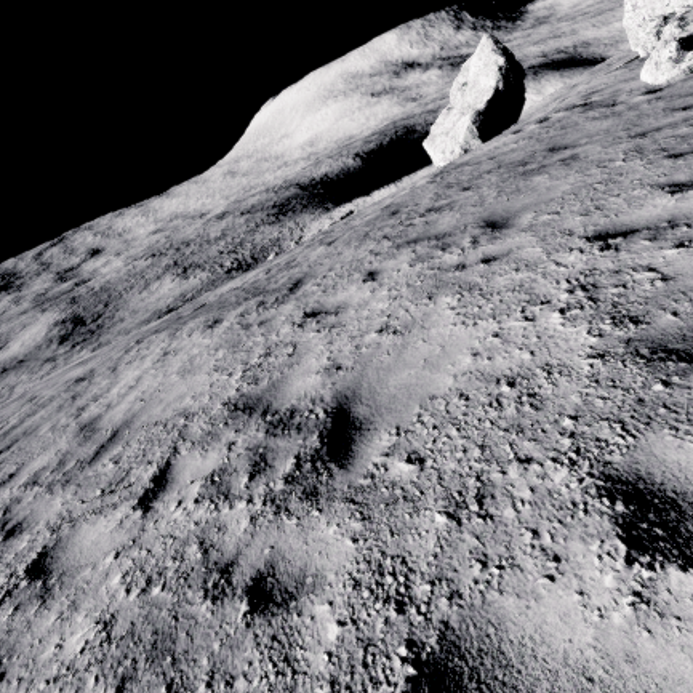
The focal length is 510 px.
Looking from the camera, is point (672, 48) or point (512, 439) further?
point (672, 48)

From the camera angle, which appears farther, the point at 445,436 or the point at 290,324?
the point at 290,324

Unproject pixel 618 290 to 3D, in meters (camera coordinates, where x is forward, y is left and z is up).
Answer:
(3.72, -2.07, 0.43)

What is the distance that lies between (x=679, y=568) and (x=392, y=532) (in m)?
1.38

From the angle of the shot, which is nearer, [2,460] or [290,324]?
[290,324]

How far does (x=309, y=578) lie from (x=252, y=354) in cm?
457

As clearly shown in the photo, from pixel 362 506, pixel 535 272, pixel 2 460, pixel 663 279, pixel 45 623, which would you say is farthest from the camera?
pixel 2 460

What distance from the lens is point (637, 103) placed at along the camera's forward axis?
9928mm

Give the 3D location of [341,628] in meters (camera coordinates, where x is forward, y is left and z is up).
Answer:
(2.49, 0.01, -1.29)

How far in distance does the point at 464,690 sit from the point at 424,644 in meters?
0.27

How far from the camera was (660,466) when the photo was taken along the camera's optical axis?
2.28m

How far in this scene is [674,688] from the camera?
161 centimetres

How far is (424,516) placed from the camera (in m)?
2.82

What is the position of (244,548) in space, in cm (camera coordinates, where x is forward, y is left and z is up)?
(343, 63, -126)

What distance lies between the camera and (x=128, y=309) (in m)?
80.2

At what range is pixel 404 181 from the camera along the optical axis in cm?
6875

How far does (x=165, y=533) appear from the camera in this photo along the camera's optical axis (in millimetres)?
4101

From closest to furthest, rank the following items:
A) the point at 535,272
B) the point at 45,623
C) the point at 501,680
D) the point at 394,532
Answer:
the point at 501,680
the point at 394,532
the point at 45,623
the point at 535,272

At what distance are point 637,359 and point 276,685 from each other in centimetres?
255

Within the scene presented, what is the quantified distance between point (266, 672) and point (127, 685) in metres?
0.91

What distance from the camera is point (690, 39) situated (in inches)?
386

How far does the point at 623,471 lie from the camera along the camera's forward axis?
2.37 meters

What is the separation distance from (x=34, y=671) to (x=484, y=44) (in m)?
33.6
